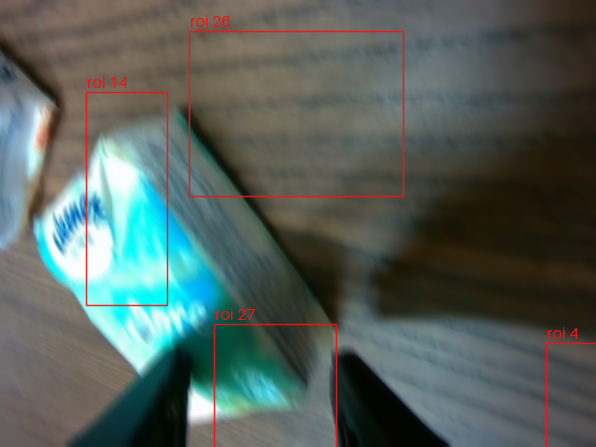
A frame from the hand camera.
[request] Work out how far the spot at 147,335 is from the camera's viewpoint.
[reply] 0.092 m, roughly.
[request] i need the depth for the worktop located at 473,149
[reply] Somewhere near 0.079 m.
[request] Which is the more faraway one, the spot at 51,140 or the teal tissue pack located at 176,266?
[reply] The spot at 51,140, it's more distant.
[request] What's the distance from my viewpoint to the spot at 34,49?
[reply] That's 0.116 m.
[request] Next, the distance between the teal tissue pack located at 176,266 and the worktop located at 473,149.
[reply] About 0.063 m apart.
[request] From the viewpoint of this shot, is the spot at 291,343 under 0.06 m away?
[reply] no
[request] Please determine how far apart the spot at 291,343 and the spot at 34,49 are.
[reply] About 0.115 m.
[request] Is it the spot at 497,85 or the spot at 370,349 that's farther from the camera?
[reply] I'd go with the spot at 370,349.
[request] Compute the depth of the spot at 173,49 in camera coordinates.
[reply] It's about 0.097 m away.
